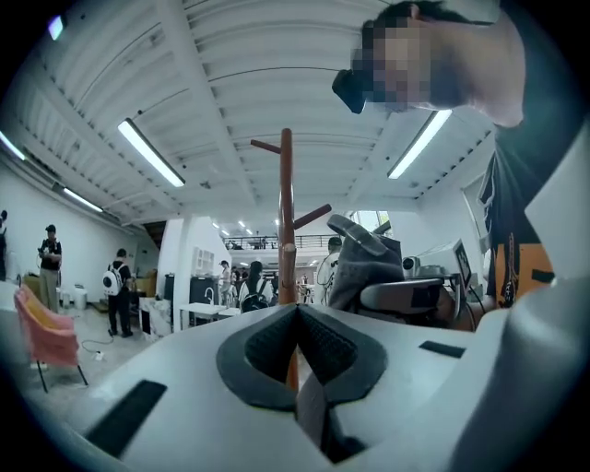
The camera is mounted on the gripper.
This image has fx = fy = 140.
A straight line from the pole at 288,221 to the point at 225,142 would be 1.9 meters long.
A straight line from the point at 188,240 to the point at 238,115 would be 2.7 meters long.
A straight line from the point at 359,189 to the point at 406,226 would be 2.2 meters long.
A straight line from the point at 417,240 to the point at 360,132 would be 3.0 meters long.
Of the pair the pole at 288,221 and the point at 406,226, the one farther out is the point at 406,226.
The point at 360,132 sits 1.5 meters from the camera.
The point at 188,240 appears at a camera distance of 2.7 meters.
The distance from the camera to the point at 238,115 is 1.2 meters.
